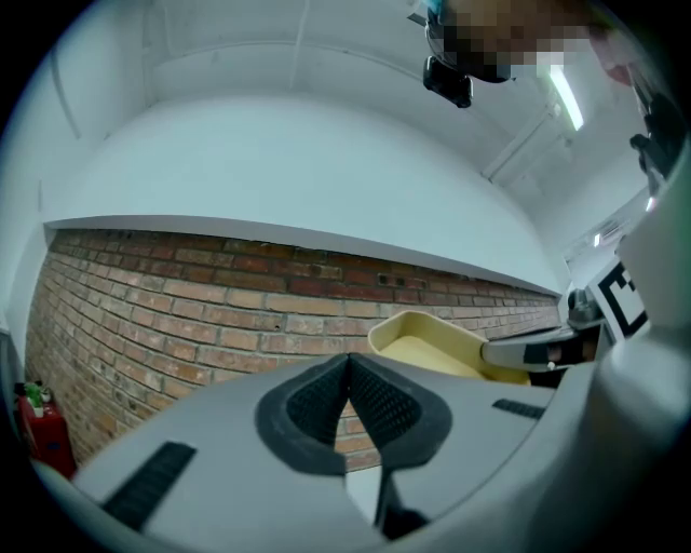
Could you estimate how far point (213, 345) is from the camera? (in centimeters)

35 cm or so.

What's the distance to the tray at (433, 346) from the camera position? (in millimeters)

Depth: 190 mm.

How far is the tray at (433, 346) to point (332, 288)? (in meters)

0.36 m

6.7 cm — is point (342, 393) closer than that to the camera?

no

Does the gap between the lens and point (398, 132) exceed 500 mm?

yes

